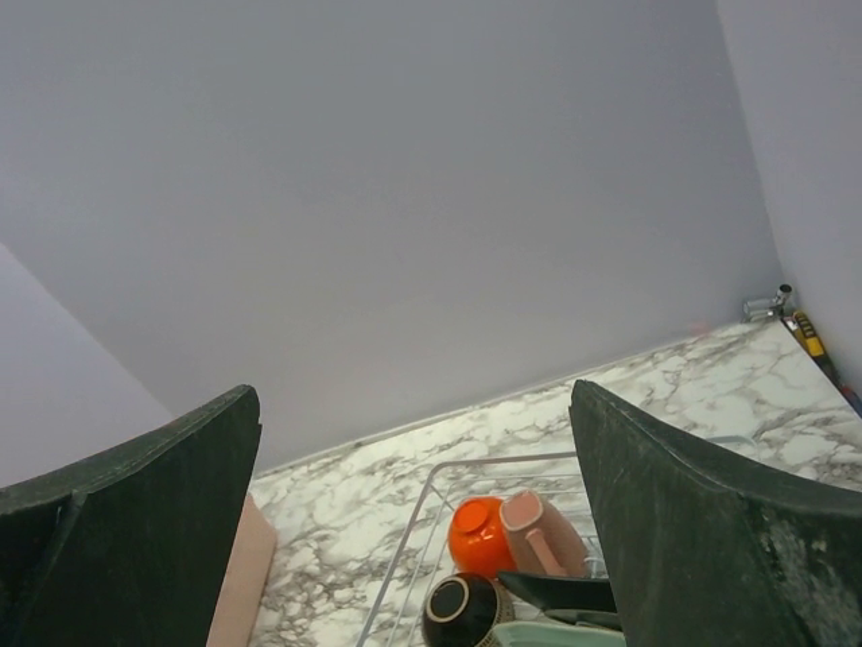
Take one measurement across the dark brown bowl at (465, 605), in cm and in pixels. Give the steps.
Real span ≈ 10.2 cm
Opposite edges: (423, 609), (512, 609)
Span in pixels = 512 - 423 = 89 px
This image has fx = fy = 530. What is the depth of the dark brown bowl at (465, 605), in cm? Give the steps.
Depth = focal length * real span / span in pixels = 530 * 10.2 / 89 = 60.7 cm
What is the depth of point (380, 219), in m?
0.860
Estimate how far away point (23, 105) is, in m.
0.845
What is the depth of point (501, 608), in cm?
59.2
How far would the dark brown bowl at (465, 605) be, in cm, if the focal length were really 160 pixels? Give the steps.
Depth = focal length * real span / span in pixels = 160 * 10.2 / 89 = 18.3 cm
